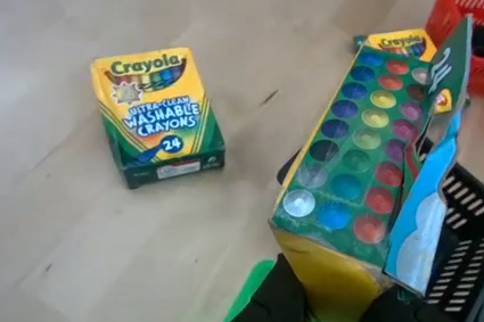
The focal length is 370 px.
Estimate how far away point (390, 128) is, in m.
0.10
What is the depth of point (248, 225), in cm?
27.0
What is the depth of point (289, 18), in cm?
35.7
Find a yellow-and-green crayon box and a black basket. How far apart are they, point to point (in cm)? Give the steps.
Yellow-and-green crayon box: at (160, 120), depth ≈ 26.9 cm
Black basket: at (478, 230), depth ≈ 30.1 cm
Gap in the image plane ≈ 26.4 cm
Depth gap = 30.1 - 26.9 = 3.2 cm
Straight-line distance = √(gap in the image plane² + depth gap²) = √(26.4² + 3.2²) = 26.6 cm
